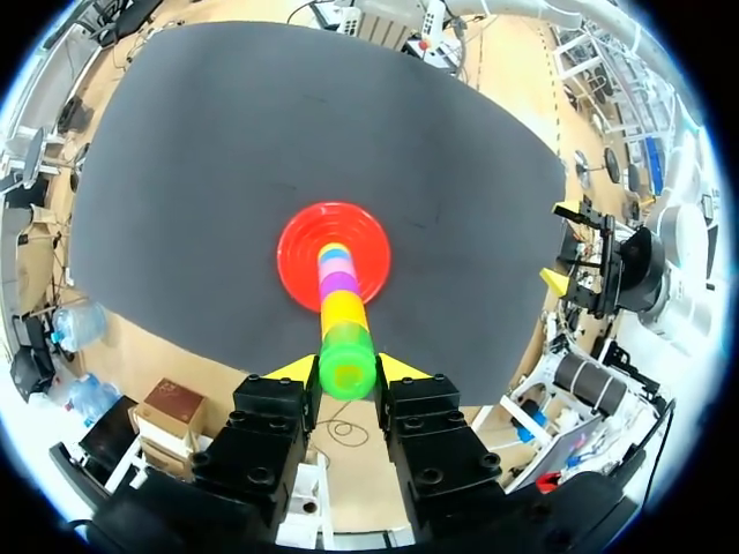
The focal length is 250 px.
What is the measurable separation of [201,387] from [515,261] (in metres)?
1.500

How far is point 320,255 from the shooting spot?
32.9 centimetres

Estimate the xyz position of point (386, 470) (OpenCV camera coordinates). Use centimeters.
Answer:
(20.9, 140.9, 127.8)

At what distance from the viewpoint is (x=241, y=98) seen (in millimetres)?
314

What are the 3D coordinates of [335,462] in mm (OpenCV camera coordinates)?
(-136, 1252, 1222)

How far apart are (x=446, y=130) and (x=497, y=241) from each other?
9.02 inches

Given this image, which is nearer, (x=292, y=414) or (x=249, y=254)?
(x=292, y=414)

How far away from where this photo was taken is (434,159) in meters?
0.375

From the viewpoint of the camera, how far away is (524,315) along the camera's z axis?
455 mm

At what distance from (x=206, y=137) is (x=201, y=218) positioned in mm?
145

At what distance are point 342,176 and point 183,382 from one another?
142.4 cm

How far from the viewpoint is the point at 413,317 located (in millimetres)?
412

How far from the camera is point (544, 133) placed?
3.676 ft

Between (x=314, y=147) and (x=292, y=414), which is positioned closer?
(x=292, y=414)

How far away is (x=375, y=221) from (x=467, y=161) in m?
0.215

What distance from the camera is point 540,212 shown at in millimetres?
419

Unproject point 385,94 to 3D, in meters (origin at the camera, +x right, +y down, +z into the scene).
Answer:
(0.050, -0.309, 0.347)

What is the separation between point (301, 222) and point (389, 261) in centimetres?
15.1

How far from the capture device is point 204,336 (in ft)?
1.215

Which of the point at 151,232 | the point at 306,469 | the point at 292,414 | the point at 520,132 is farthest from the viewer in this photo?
the point at 306,469

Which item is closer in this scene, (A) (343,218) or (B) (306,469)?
(A) (343,218)

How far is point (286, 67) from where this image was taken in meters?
0.315

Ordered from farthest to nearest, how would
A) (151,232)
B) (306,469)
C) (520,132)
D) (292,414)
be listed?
(306,469) > (520,132) > (151,232) > (292,414)
